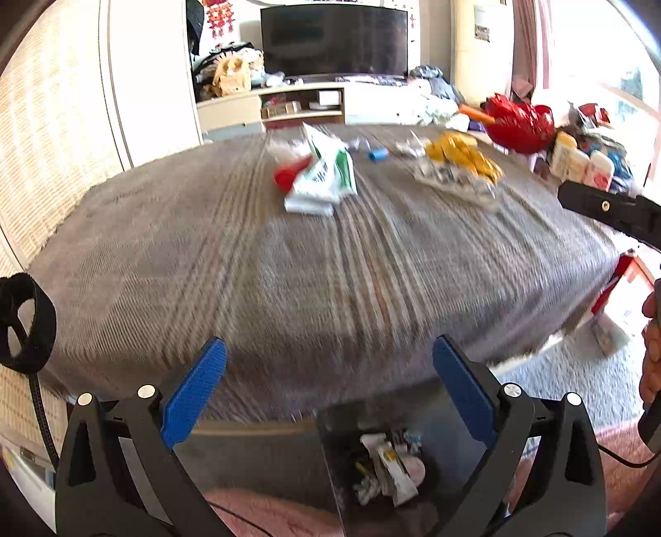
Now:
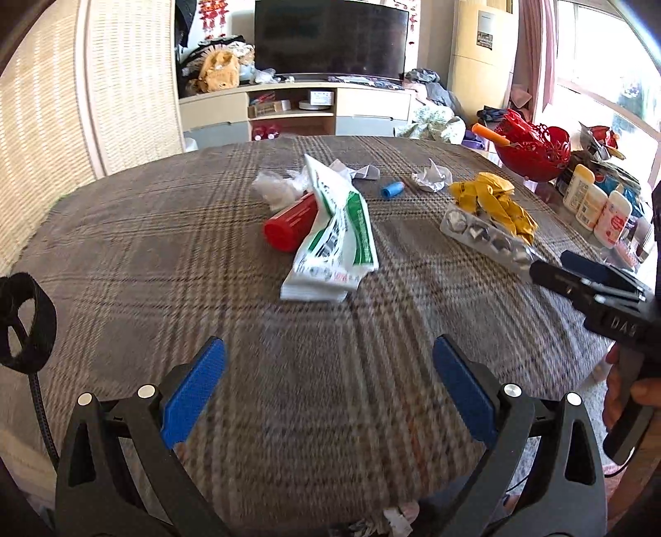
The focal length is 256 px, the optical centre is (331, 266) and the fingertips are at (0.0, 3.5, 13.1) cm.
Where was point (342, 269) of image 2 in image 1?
[328, 191]
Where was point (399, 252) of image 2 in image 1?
[377, 190]
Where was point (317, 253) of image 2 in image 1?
[310, 179]
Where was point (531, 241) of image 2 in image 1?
[495, 181]
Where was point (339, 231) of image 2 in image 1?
[327, 170]
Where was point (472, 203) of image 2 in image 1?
[440, 156]
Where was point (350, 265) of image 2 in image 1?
[335, 189]
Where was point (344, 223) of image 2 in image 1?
[331, 167]
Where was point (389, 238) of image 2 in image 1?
[370, 182]
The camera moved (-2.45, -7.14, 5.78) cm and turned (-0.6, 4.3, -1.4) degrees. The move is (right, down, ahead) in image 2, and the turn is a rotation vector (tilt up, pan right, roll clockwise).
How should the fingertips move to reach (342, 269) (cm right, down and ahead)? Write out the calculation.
Match in image 1: (328, 191)
Lens distortion: small
With the camera's turn undone = (328, 191) rotated by (0.6, -4.3, 1.4) degrees = (311, 188)
Disparity in y = 188 − 269 = -81 px
Pixels from centre = 188 − 266 = -78 px
Depth = (focal length × move down − pixels from centre × move ahead) ÷ disparity = (256 × (-7.14) − (-78) × 5.78) ÷ (-81) = (-1827.84 − (-450.84)) ÷ (-81) = -1377 ÷ (-81) = 17.0 cm
Right of the camera = (x − centre x) × depth ÷ focal length = (342 − 331) × 17.0 ÷ 256 = 0.7 cm
Down from the camera = (y − centre y) × depth ÷ focal length = (269 − 266) × 17.0 ÷ 256 = 0.2 cm
Offset = (right, down, depth) − fingertips = (0.7, 0.2, 17.0) − (0.0, 3.5, 13.1) = (0.7, -3.3, 3.9) cm
Between the fingers? no
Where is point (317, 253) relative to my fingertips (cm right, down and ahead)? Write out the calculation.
Match in image 1: (310, 179)
Lens distortion: small
With the camera's turn undone = (310, 179) rotated by (0.6, -4.3, 1.4) degrees = (293, 174)
Disparity in y = 174 − 253 = -79 px
Pixels from centre = 174 − 266 = -92 px
Depth = (focal length × move down − pixels from centre × move ahead) ÷ disparity = (256 × (-7.14) − (-92) × 5.78) ÷ (-79) = (-1827.84 − (-531.76)) ÷ (-79) = -1296.08 ÷ (-79) = 16.4 cm
Right of the camera = (x − centre x) × depth ÷ focal length = (317 − 331) × 16.4 ÷ 256 = -0.9 cm
Down from the camera = (y − centre y) × depth ÷ focal length = (253 − 266) × 16.4 ÷ 256 = -0.8 cm
Offset = (right, down, depth) − fingertips = (-0.9, -0.8, 16.4) − (0.0, 3.5, 13.1) = (-0.9, -4.3, 3.3) cm
Between the fingers? no
